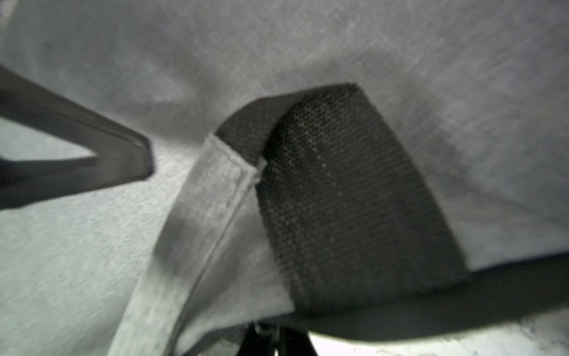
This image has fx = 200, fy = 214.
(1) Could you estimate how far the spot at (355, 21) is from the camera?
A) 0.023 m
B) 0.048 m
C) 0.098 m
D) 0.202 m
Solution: C) 0.098 m
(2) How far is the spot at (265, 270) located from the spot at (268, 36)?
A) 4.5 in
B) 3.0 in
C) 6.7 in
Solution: A) 4.5 in
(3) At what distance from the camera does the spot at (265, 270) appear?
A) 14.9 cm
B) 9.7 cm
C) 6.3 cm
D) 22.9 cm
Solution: B) 9.7 cm
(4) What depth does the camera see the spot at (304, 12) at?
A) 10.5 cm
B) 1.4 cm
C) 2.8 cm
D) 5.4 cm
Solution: A) 10.5 cm
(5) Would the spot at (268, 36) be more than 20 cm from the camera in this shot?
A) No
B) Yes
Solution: A) No
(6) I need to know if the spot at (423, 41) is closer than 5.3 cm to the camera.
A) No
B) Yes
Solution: A) No
